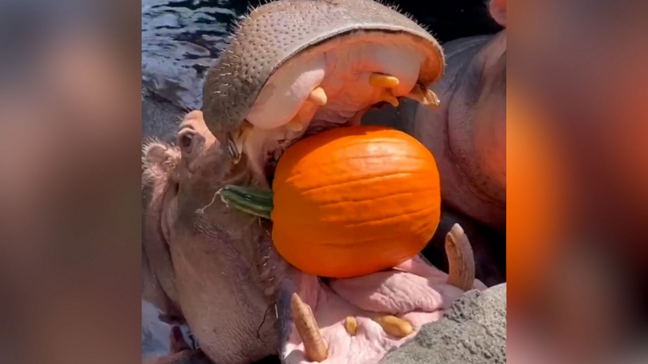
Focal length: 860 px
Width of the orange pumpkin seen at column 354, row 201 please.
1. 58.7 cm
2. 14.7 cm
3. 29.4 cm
3. 29.4 cm
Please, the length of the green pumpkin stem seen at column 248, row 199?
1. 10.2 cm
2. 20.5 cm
1. 10.2 cm
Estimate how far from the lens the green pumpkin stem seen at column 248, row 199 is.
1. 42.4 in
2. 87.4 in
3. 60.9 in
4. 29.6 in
3. 60.9 in
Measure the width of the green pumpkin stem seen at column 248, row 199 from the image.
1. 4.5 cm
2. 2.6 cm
1. 4.5 cm
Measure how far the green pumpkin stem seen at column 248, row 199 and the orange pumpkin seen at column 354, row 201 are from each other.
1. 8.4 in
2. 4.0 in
1. 8.4 in
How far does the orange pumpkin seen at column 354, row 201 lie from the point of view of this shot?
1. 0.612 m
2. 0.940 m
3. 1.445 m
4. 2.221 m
3. 1.445 m
